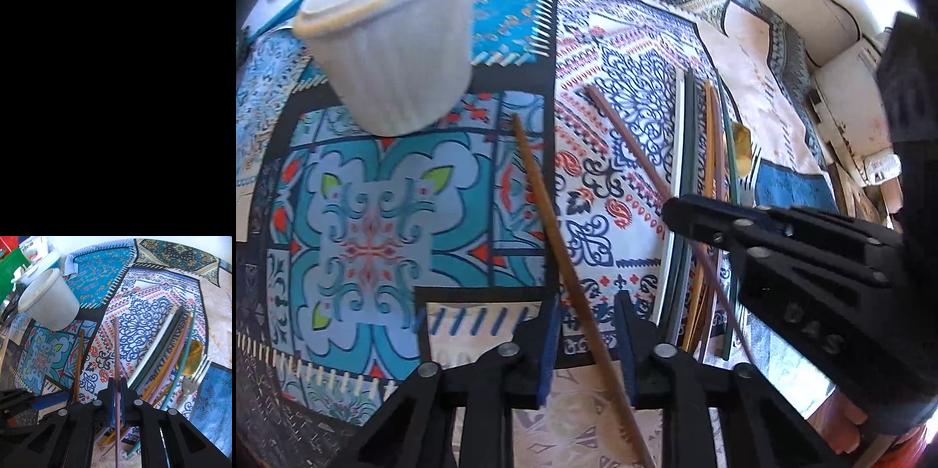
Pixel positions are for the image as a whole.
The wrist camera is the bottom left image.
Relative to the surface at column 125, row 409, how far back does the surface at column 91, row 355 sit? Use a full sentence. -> The difference in camera distance, the surface at column 91, row 355 minus the surface at column 125, row 409, is 3.5 inches.
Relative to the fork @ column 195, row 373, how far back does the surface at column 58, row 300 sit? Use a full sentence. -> The difference in camera distance, the surface at column 58, row 300 minus the fork @ column 195, row 373, is 0.9 inches.
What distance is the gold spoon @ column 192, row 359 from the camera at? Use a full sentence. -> The depth of the gold spoon @ column 192, row 359 is 4.6 inches.
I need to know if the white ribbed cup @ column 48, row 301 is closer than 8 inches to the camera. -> yes
